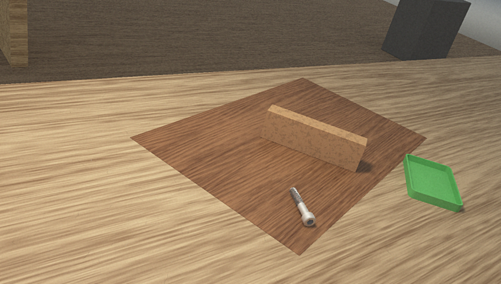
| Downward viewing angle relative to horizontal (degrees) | 29 degrees |
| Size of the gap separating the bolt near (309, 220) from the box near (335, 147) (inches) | 3.6 in |
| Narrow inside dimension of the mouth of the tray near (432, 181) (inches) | 2.2 in |
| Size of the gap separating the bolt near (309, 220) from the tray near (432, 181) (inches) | 5.8 in |
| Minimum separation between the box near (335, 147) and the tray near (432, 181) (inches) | 2.4 in |
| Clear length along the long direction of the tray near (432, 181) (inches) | 3.4 in |
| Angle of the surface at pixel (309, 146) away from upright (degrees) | 0 degrees |
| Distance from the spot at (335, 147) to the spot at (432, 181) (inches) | 5.4 in |
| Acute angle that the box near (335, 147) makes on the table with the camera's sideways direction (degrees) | 19 degrees |
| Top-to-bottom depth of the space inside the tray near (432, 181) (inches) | 0.3 in |
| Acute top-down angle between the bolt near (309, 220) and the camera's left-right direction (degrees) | 74 degrees |
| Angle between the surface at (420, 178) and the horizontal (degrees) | 0 degrees |
